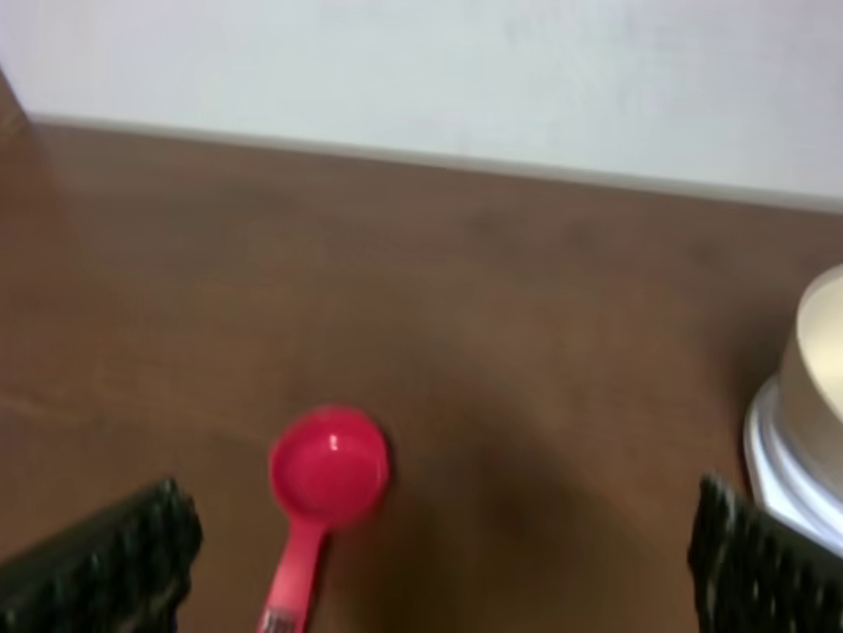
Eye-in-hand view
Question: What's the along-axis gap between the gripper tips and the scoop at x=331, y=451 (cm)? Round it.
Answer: 20 cm

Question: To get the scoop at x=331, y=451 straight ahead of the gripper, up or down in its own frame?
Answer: down

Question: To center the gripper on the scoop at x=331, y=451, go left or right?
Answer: left

